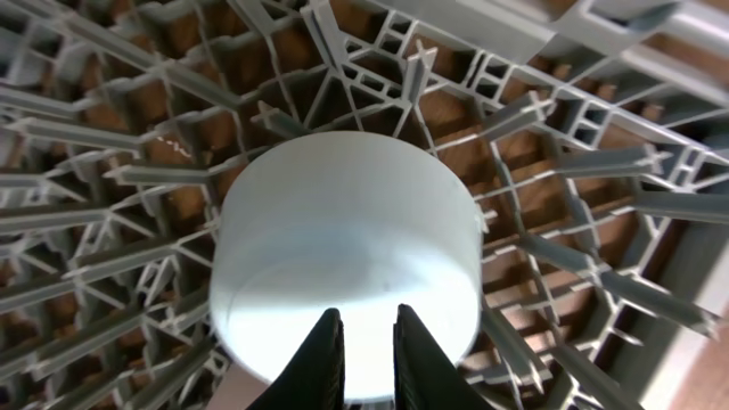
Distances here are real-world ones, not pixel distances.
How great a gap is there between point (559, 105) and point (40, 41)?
356 mm

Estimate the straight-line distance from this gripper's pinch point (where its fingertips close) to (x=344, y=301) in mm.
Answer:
24

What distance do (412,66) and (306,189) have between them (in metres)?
0.08

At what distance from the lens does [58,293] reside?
0.24 m

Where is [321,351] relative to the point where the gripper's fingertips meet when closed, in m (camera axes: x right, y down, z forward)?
(-0.007, -0.007, -0.025)

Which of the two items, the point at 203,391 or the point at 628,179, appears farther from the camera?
the point at 203,391

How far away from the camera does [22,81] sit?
257mm

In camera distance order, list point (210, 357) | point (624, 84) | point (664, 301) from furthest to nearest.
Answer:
point (210, 357), point (624, 84), point (664, 301)

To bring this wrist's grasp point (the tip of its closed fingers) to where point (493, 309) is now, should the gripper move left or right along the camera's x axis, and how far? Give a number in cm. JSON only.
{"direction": "right", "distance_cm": 8.4}

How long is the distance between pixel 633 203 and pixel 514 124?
0.11 meters

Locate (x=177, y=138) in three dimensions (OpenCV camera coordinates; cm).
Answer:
(-13.1, -4.6, 26.2)

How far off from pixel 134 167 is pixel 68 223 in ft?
0.30

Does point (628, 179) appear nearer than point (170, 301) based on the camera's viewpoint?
Yes

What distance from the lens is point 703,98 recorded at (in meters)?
0.19

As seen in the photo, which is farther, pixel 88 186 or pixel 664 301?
pixel 88 186

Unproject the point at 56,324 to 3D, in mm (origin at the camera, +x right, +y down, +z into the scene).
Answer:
(-222, 88, 267)

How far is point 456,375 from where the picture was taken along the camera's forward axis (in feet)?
0.20

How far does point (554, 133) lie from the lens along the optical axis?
0.23m

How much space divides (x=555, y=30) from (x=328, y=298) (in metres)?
0.17

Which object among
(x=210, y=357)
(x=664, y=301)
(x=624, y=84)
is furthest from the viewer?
(x=210, y=357)

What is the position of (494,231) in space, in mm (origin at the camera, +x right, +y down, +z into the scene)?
(90, 19, 247)

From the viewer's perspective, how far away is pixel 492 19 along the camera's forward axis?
195 mm

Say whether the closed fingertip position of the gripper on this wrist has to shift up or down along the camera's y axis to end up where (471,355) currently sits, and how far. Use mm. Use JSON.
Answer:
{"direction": "down", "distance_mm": 71}

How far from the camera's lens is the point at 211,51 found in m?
0.24

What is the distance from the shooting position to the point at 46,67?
0.854ft

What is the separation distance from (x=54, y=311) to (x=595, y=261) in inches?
13.63

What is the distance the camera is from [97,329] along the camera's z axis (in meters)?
0.21
